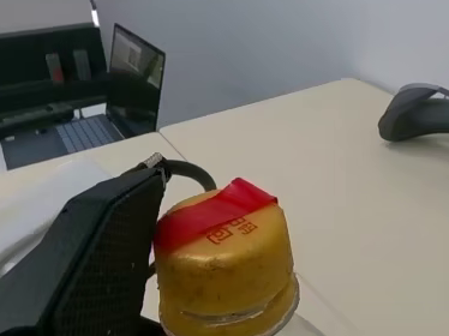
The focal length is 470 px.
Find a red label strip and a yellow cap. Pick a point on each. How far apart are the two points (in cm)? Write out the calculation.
Red label strip: at (241, 198), depth ≈ 10.0 cm
Yellow cap: at (228, 288), depth ≈ 8.6 cm
Offset in the image plane ≈ 1.5 cm
Depth offset = 10.0 − 8.6 = 1.4 cm
Straight-line distance = √(offset in the image plane² + depth offset²) = √(1.5² + 1.4²) = 2.1 cm
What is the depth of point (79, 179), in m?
0.13
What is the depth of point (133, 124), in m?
0.93
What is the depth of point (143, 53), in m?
0.89
